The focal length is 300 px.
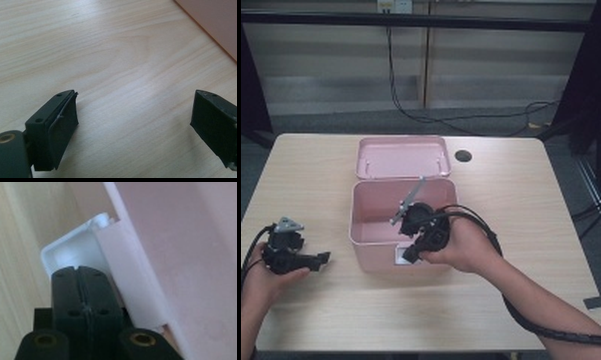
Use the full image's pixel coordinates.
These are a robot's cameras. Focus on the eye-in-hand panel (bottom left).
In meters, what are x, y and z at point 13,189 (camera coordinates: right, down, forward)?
(-0.078, -0.061, 0.214)

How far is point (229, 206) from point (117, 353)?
180 mm

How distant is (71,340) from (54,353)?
0.049 feet

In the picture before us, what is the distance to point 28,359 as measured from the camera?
2.48 inches

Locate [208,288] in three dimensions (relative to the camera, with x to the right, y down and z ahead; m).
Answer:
(0.059, 0.012, 0.220)

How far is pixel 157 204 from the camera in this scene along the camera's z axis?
221 mm

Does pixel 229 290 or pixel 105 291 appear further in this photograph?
pixel 229 290

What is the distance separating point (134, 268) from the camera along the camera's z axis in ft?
0.280

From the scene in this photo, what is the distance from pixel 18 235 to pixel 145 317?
0.501ft

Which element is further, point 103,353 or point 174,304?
point 174,304

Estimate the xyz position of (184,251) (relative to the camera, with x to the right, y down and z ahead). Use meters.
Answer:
(0.043, -0.013, 0.220)

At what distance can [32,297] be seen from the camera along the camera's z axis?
20.7 cm

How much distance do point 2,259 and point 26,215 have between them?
1.47 inches

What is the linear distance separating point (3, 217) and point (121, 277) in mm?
156

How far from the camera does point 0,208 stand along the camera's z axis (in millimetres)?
211

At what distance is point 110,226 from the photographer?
0.278 ft

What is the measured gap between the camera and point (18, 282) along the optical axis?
0.208 m

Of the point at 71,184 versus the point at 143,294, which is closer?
the point at 143,294

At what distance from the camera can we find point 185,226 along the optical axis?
0.222 metres

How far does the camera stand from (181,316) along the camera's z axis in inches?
8.55
